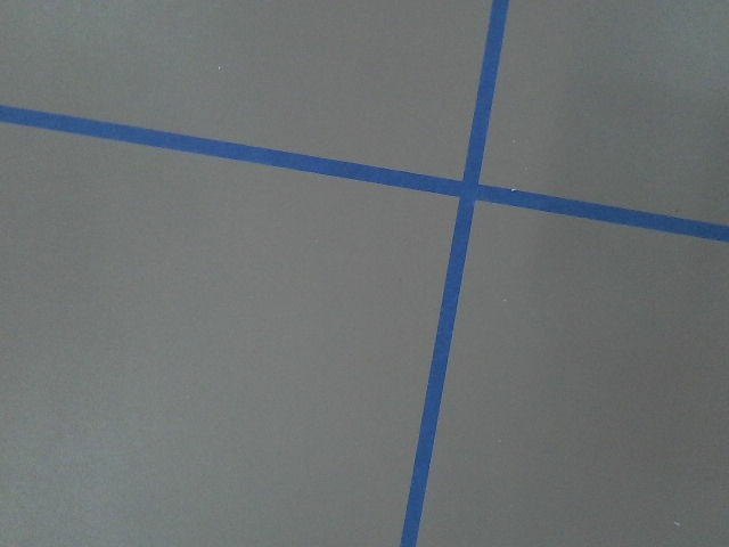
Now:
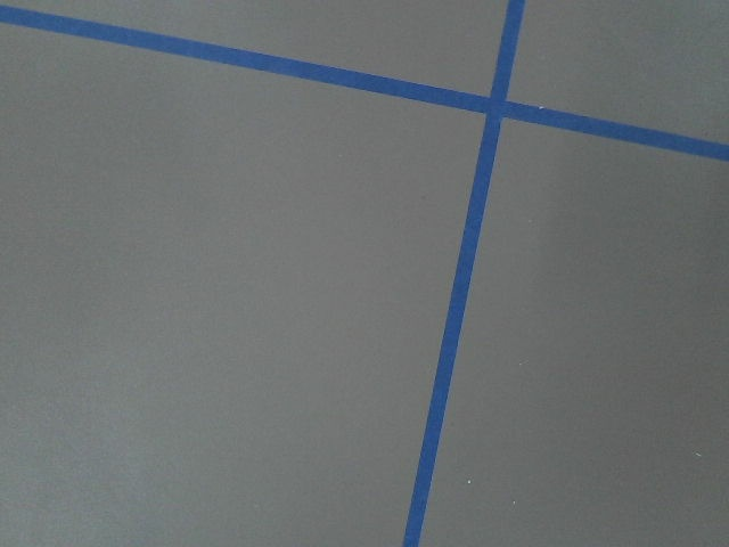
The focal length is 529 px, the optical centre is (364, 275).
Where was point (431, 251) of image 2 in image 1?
[408, 332]
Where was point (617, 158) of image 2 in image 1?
[591, 237]
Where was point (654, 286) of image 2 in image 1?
[630, 361]
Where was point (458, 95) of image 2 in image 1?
[431, 179]
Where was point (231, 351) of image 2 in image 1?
[213, 436]
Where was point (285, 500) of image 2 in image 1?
out of view
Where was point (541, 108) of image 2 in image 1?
[514, 190]
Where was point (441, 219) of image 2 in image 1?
[418, 301]
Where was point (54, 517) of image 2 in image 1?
out of view
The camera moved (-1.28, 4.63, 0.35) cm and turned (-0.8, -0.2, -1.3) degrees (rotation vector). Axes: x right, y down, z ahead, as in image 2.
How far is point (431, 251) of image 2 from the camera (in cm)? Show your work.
Same point in image 1: (408, 332)
Lens distortion: small
With the camera's turn undone = (408, 332) rotated by (0.8, 0.2, 1.3) degrees = (409, 326)
Disparity in y = 326 - 251 = 75 px
Pixels from centre = 326 - 275 = 51 px
Depth = (focal length * move down - pixels from centre * move ahead) / disparity = (529 * 4.63 - 51 * 0.35) / 75 = (2449.27 - 17.85) / 75 = 2431.42 / 75 = 32.4 cm
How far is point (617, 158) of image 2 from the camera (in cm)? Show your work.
Same point in image 1: (591, 237)
Lens distortion: small
With the camera's turn undone = (591, 237) rotated by (0.8, 0.2, 1.3) degrees = (594, 235)
Disparity in y = 235 - 158 = 77 px
Pixels from centre = 235 - 275 = -40 px
Depth = (focal length * move down - pixels from centre * move ahead) / disparity = (529 * 4.63 - (-40) * 0.35) / 77 = (2449.27 - (-14)) / 77 = 2463.27 / 77 = 32.0 cm
